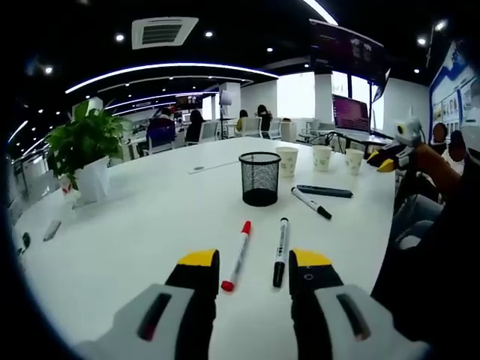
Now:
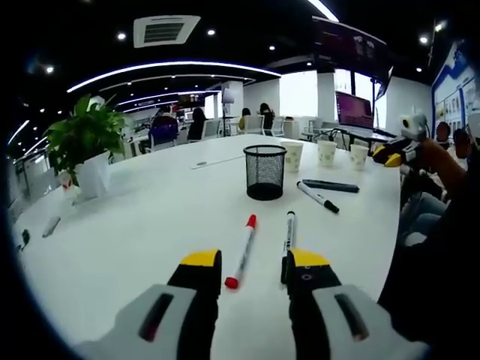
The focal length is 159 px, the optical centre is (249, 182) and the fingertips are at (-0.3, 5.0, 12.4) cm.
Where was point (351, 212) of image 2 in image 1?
[344, 218]
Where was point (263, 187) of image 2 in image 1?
[258, 192]
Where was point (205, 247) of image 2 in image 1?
[203, 248]
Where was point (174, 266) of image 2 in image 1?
[172, 267]
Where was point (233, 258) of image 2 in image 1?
[229, 262]
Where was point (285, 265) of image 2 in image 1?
[277, 270]
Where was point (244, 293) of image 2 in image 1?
[239, 296]
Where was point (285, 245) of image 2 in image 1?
[277, 251]
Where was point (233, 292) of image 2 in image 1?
[229, 294]
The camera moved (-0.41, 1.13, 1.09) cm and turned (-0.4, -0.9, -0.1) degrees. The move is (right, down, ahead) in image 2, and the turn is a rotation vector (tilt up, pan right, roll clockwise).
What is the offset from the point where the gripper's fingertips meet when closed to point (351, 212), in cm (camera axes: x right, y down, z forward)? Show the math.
Same point in image 1: (344, 218)
Lens distortion: too large to triangulate
Depth ≈ 26.3 cm
Right of the camera ≈ 20.0 cm
Down from the camera ≈ 6.0 cm
From the fingertips = (right, down, depth) - fingertips = (20.0, 6.0, 26.3) - (-0.3, 5.0, 12.4) = (20.3, 1.0, 13.9) cm
Between the fingers? no
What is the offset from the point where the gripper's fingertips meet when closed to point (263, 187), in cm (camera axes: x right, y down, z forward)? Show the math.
Same point in image 1: (258, 192)
Lens distortion: small
Without the rotation = (258, 192) rotated by (0.4, 0.9, 0.1) degrees = (260, 191)
Disparity in y = 191 - 187 = 4 px, too small to triangulate
Depth ≈ 31.4 cm
Right of the camera = (x - centre x) * depth / focal length = (263 - 249) * 31.4 / 159 = 2.8 cm
Down from the camera = (y - centre y) * depth / focal length = (187 - 182) * 31.4 / 159 = 1.0 cm
From the fingertips = (right, down, depth) - fingertips = (2.8, 1.0, 31.4) - (-0.3, 5.0, 12.4) = (3.1, -4.0, 19.0) cm
Between the fingers? no
